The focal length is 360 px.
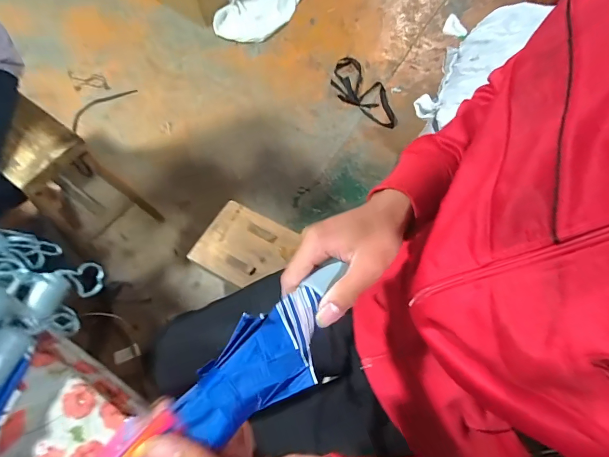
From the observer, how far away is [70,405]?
0.431 metres

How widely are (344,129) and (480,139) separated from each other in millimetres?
1293

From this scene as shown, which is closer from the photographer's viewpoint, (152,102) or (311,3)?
(152,102)

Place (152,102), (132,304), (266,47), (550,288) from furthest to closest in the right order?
(266,47) → (152,102) → (132,304) → (550,288)

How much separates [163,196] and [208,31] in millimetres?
960

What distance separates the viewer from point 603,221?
211 mm

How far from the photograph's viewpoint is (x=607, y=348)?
0.201 m

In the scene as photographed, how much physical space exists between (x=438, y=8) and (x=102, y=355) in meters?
2.110

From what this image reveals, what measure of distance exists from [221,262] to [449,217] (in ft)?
1.467

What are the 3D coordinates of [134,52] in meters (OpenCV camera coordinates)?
(-0.783, -0.812, 1.671)

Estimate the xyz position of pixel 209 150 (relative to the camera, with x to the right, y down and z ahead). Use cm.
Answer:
(-40.0, -32.9, 152.2)

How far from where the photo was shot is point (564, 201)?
228mm

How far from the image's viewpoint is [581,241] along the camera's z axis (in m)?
0.220

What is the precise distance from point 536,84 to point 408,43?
66.91 inches

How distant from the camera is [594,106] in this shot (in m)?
0.221

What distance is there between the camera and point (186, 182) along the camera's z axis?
4.736 ft

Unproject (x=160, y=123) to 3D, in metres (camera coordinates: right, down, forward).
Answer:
(-0.606, -0.440, 1.522)

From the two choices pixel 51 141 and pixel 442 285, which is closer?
pixel 442 285

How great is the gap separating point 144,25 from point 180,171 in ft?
2.921

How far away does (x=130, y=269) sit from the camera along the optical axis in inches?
52.63

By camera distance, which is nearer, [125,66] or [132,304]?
[132,304]

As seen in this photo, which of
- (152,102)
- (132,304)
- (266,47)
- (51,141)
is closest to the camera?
(51,141)

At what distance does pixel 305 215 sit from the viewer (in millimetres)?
1355
